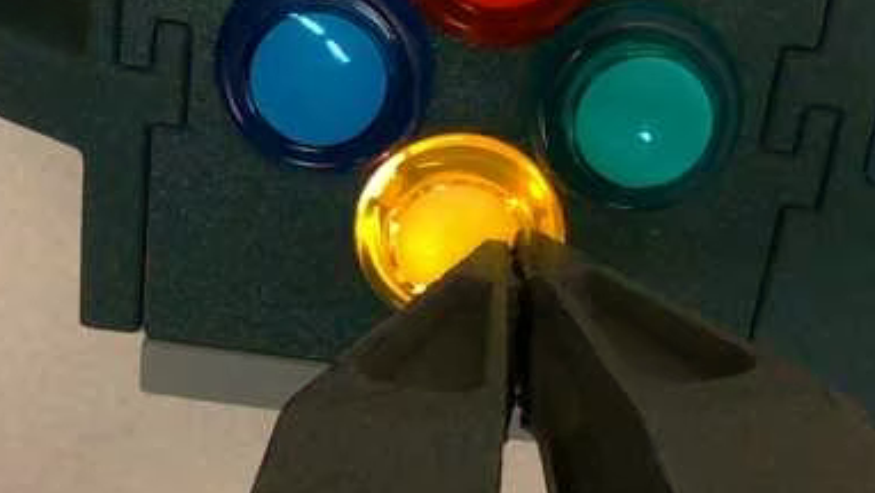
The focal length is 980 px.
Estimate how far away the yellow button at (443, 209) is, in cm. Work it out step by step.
Physical span ≈ 3.1 cm
Edge pixels: (356, 244), (544, 170)
Span in the image = √((544 - 356)² + (244 - 170)²) = 202 px
Depth = focal length × physical span / span in the image = 980 × 3.1 / 202 = 15.0 cm
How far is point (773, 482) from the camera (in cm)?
7.2
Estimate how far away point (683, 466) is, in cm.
7.3
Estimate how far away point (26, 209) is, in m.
0.248
